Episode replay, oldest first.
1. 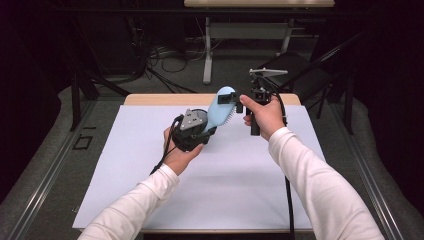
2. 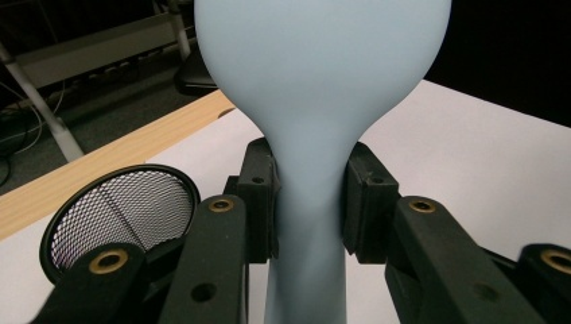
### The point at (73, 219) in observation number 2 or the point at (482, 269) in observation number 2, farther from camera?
The point at (73, 219) in observation number 2 is deeper.

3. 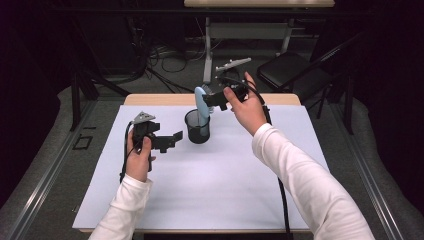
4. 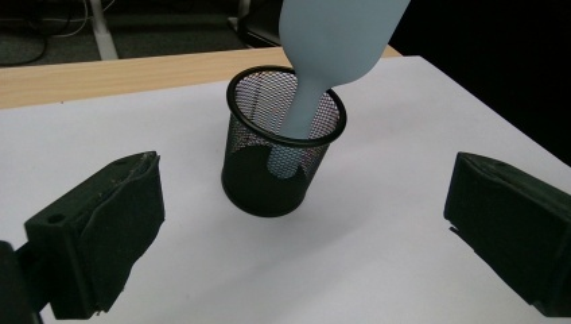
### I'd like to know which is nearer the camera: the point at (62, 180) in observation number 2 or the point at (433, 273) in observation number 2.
the point at (433, 273) in observation number 2

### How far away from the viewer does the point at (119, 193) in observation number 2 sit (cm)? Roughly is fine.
21 centimetres from the camera.

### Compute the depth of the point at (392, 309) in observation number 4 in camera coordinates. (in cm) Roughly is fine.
The point at (392, 309) in observation number 4 sits about 23 centimetres away.

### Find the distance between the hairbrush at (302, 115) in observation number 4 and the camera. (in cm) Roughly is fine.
Roughly 23 centimetres from the viewpoint.

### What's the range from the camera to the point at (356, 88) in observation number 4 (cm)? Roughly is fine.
44 centimetres, roughly.

